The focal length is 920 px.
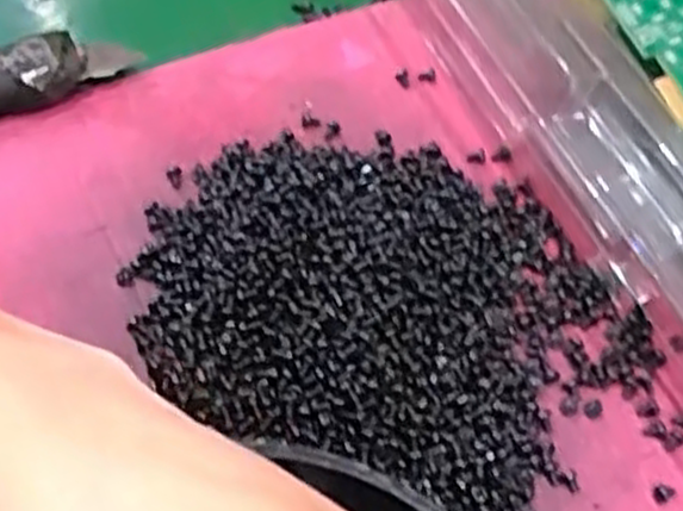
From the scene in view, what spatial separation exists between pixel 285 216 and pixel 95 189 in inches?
2.46

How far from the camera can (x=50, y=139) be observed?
0.984 feet

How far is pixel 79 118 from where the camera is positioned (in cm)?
30.5

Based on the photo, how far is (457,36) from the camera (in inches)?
13.36

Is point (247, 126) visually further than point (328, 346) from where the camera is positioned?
Yes

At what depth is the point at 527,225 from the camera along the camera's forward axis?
0.298 metres

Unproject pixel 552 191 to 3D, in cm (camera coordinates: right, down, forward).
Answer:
(7.1, -2.2, 30.8)

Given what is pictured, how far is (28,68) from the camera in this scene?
0.972ft

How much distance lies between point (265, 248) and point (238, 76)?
0.079 meters

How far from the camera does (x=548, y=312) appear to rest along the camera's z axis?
284mm

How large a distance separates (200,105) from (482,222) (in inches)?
4.04

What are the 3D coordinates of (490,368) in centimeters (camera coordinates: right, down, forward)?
(4.3, 3.3, 26.8)

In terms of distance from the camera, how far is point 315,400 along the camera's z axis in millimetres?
255

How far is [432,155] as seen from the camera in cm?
30.9

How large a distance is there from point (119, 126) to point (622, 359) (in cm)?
17.6

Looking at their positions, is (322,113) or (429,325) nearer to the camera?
(429,325)

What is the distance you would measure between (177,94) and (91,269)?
0.235 feet

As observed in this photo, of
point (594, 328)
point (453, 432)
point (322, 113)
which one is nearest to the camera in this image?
point (453, 432)

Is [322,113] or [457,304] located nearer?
[457,304]

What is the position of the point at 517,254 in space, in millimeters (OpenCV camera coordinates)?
(56, 0, 292)

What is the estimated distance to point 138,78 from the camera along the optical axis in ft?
1.033

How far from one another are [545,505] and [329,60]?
0.167 metres

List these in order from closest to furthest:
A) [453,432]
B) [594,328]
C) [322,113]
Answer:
[453,432] < [594,328] < [322,113]
